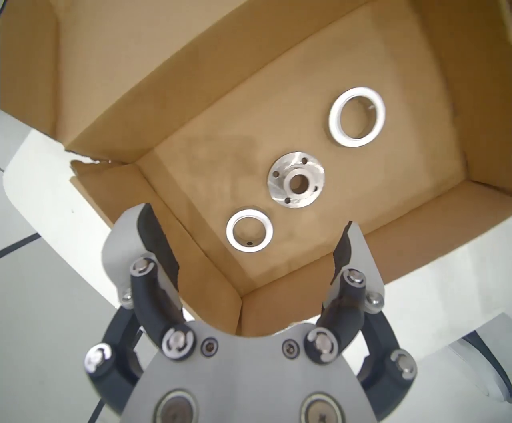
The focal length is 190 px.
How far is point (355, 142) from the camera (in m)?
0.171
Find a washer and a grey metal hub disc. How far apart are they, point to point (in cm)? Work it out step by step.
Washer: pixel (376, 105), depth ~ 16.1 cm
Grey metal hub disc: pixel (296, 180), depth ~ 19.2 cm
Offset across the image ~ 8.8 cm
Depth offset = 19.2 - 16.1 = 3.1 cm
Distance = sqrt(offset across the image**2 + depth offset**2) = sqrt(8.8**2 + 3.1**2) = 9.3 cm
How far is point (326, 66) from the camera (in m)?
0.163
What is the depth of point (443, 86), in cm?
16.1
